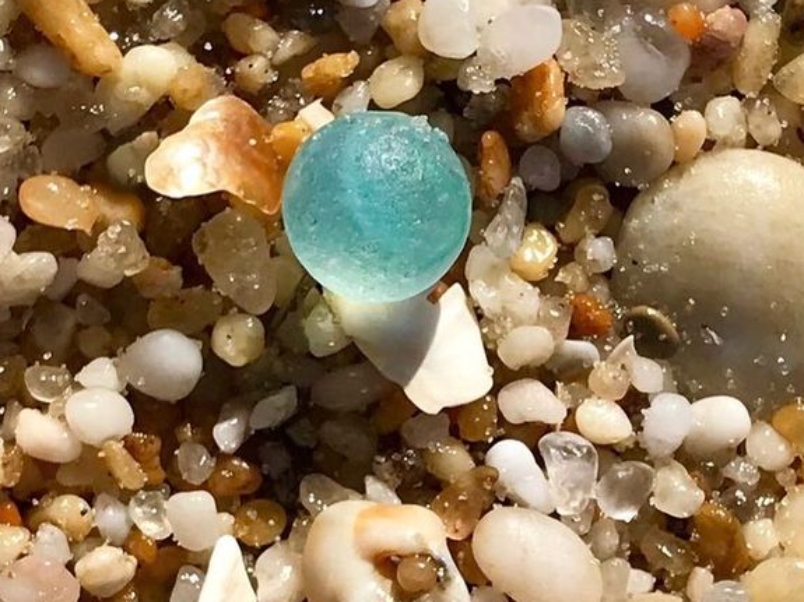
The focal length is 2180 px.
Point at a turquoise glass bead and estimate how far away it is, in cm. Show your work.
Position in the image: (376, 206)
Edges: (376, 112), (376, 302)
Apparent size = 302 - 112 = 190 px
Actual size ≈ 1.2 cm
Depth = focal length * actual size / apparent size = 2180 * 1.2 / 190 = 13.8 cm
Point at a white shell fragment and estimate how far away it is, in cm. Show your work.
Position in the image: (421, 347)
Edges: (327, 296), (492, 383)
Apparent size = sqrt((492 - 327)^2 + (383 - 296)^2) = 187 px
Actual size ≈ 1.2 cm
Depth = focal length * actual size / apparent size = 2180 * 1.2 / 187 = 14.0 cm
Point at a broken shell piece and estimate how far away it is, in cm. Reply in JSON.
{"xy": [371, 576], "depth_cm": 13.4}
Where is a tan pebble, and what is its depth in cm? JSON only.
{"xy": [60, 4], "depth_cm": 13.7}
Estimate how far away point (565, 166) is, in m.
0.14
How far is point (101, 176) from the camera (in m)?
0.14
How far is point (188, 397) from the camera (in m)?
0.14
